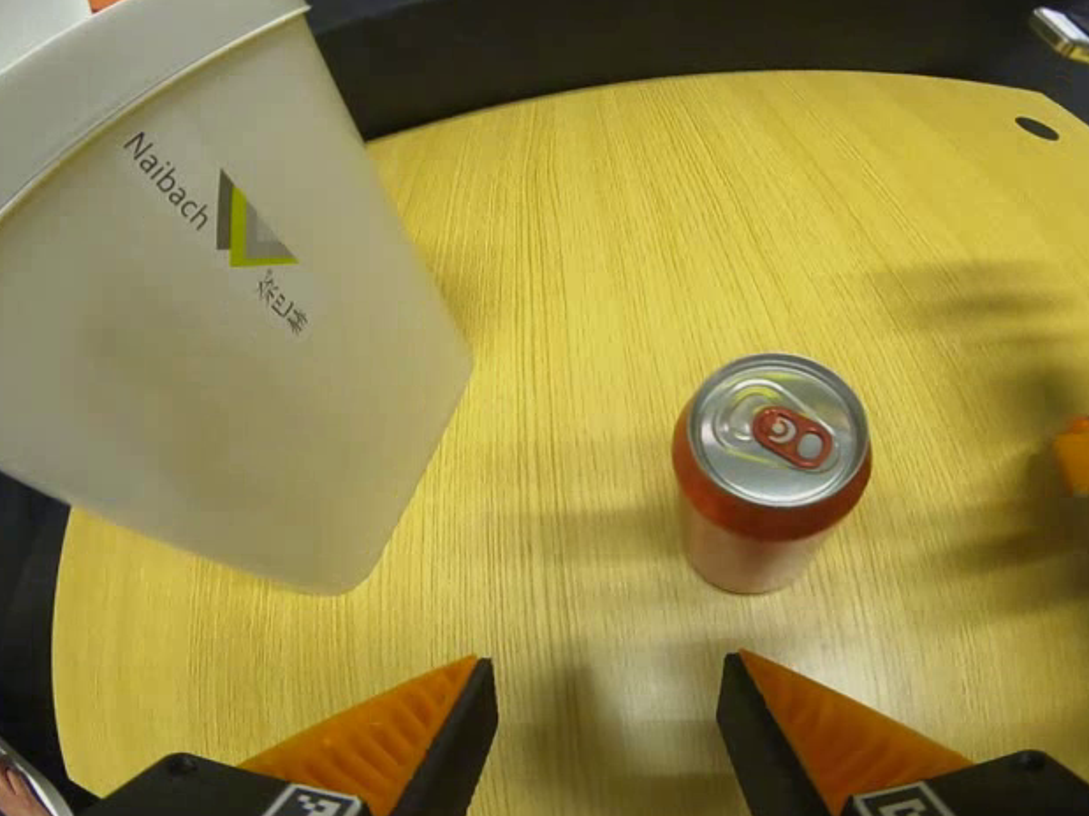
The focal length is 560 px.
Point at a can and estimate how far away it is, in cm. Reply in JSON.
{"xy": [767, 442], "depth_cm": 14.7}
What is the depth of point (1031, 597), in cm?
20.6
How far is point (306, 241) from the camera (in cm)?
16.9
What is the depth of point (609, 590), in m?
0.243
